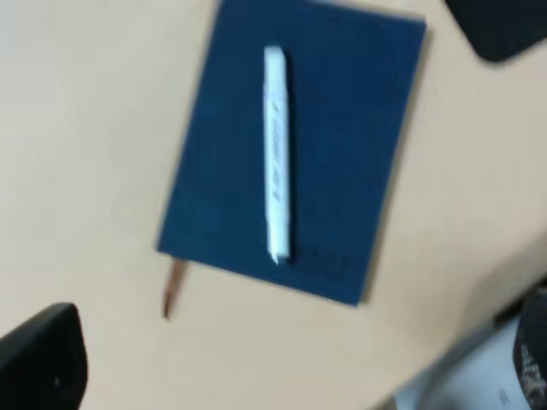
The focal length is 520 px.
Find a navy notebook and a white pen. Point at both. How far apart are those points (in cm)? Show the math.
Navy notebook: pixel (352, 59), depth: about 36.4 cm
White pen: pixel (276, 106), depth: about 35.1 cm
Difference in the image plane: about 6.4 cm
Depth difference = 36.4 - 35.1 = 1.3 cm
Straight-line distance = sqrt(difference in the image plane^2 + depth difference^2) = sqrt(6.4^2 + 1.3^2) = 6.5 cm
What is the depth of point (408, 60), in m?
0.362
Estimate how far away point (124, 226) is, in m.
0.379
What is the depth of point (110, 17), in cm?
38.4
